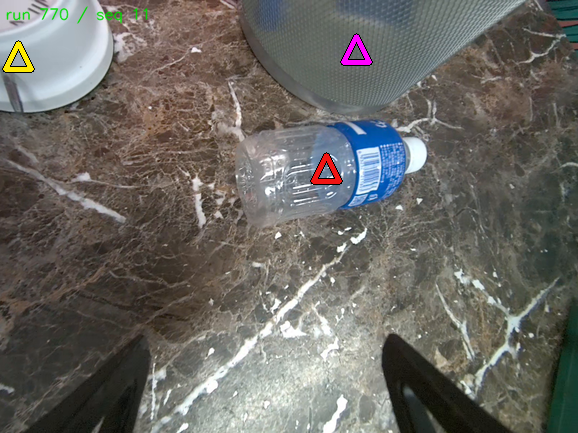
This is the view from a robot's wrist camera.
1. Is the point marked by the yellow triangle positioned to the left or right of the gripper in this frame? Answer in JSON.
{"result": "left"}
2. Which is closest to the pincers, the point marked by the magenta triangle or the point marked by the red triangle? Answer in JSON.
{"result": "point marked by the red triangle"}
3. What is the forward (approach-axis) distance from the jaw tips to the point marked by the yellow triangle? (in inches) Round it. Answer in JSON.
{"result_in": 4}
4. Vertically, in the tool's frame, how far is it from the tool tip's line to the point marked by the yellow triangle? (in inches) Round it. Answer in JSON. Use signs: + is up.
{"up_in": 4}
